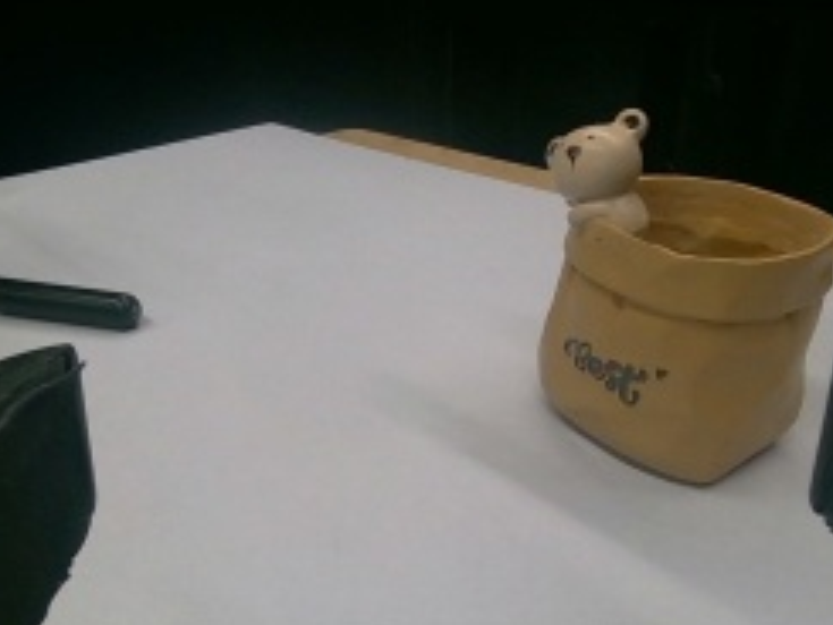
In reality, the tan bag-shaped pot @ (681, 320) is 7 cm wide.
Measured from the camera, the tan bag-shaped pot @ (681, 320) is 21 cm away.
